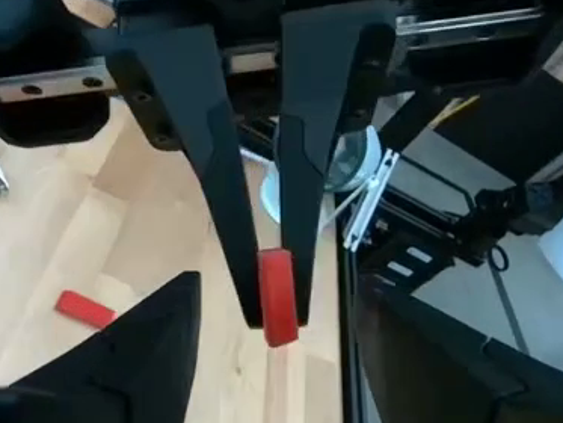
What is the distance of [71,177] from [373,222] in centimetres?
49.4

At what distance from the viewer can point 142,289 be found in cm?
48.0

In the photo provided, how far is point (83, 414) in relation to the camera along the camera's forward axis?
4.3cm

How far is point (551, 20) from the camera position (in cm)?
14.7

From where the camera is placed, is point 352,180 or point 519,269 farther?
point 519,269

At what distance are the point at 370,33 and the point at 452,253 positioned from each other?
2.524 ft

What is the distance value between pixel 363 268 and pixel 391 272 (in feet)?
0.168

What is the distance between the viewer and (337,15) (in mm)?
141

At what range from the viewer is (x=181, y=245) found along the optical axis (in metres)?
0.547

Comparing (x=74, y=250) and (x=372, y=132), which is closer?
(x=74, y=250)

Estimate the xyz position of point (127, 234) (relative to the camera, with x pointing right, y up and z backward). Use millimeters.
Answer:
(-166, -25, -513)

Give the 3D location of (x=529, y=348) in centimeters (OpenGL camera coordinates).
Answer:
(124.2, -69.1, -259.9)

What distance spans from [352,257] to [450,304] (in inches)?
76.46

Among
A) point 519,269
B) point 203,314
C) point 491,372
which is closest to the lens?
point 491,372

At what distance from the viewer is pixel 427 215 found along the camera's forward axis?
86.3 cm

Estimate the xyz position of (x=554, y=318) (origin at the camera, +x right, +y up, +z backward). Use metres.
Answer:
(1.566, -0.614, -2.980)

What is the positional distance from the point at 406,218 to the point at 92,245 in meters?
0.523

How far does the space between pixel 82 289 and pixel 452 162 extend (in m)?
3.367

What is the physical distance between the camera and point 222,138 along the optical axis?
0.447 feet

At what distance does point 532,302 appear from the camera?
9.655 feet

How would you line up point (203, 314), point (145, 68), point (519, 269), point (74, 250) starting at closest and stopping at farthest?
point (145, 68) < point (74, 250) < point (203, 314) < point (519, 269)

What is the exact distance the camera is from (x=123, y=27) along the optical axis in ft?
0.460

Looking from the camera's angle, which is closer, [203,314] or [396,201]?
[203,314]
